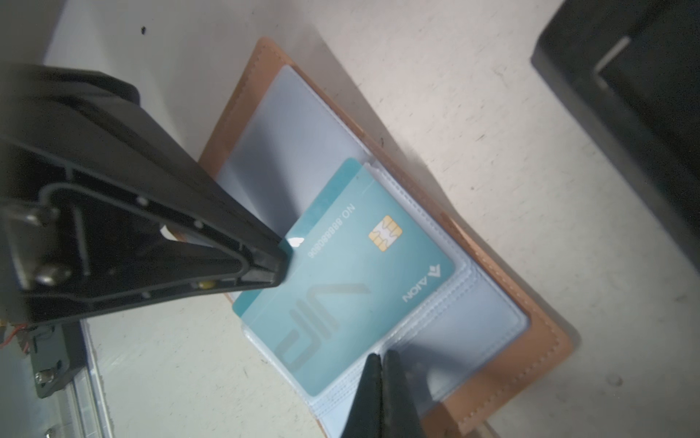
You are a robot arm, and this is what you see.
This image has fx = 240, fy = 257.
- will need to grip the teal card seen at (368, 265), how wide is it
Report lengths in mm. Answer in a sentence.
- Measured across, the teal card seen at (368, 265) comes to 55 millimeters.
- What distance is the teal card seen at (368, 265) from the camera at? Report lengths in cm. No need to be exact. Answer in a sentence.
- The camera is separated from the teal card seen at (368, 265) by 9 centimeters.
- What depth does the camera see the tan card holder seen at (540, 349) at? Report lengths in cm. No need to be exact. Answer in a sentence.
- From the viewpoint of this photo, the tan card holder seen at (540, 349) is 8 centimeters away.
